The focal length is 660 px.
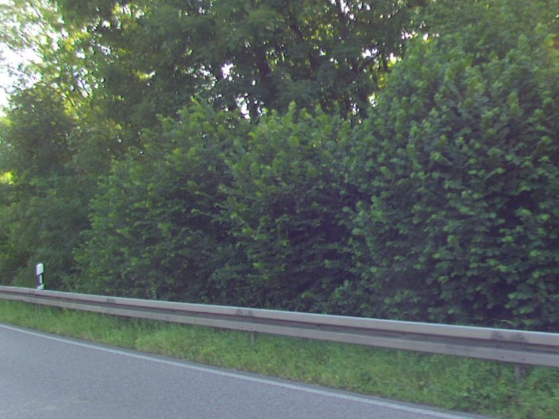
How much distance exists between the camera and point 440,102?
886 centimetres

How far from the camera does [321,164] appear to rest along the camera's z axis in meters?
12.1

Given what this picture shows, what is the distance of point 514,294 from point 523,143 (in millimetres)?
1954

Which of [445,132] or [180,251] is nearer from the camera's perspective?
[445,132]

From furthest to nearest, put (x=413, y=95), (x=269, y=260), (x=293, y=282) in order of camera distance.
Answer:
(x=269, y=260), (x=293, y=282), (x=413, y=95)

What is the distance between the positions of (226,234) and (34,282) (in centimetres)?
726

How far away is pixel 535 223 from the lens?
767cm

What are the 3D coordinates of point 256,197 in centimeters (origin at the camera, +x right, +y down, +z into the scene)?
(-41, -20, 1217)

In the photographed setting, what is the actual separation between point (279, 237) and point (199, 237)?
7.11ft

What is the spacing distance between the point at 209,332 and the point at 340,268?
2.19m

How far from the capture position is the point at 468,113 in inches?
328

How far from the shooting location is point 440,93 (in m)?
9.31

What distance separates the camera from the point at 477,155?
829 cm

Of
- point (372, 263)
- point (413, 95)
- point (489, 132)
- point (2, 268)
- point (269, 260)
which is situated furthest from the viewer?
point (2, 268)

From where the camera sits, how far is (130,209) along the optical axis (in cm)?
1351

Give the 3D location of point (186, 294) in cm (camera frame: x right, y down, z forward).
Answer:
(-179, 161, 1311)

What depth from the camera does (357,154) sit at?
34.0ft

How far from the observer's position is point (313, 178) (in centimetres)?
1079

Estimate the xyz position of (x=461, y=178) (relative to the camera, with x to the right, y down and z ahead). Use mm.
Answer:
(2349, -390, 8397)

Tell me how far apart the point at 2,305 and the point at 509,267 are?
14.2 meters

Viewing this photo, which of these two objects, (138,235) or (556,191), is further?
(138,235)

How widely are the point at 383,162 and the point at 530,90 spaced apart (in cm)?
218

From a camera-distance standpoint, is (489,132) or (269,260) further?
(269,260)
